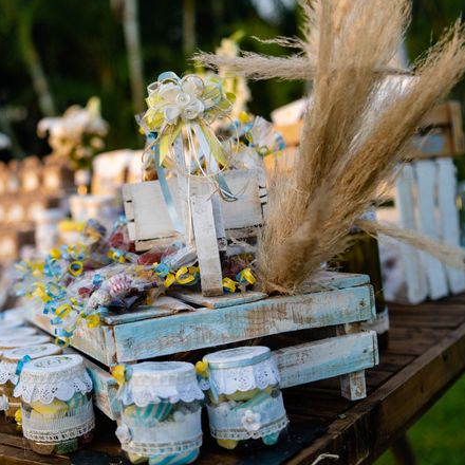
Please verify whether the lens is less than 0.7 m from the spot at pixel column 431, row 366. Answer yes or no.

no

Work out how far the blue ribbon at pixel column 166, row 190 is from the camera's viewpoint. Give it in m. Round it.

approx. 1.06 m

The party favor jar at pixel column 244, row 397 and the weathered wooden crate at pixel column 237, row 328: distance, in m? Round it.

approx. 0.08 m

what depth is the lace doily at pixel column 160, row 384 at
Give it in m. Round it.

approx. 0.92 m

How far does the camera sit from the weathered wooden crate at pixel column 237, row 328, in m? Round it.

approx. 1.00 m

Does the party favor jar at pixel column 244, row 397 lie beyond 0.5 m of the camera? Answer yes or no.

yes

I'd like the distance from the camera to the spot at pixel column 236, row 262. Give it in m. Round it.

approx. 1.06 m

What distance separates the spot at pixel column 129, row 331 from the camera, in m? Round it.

approx. 0.96 m

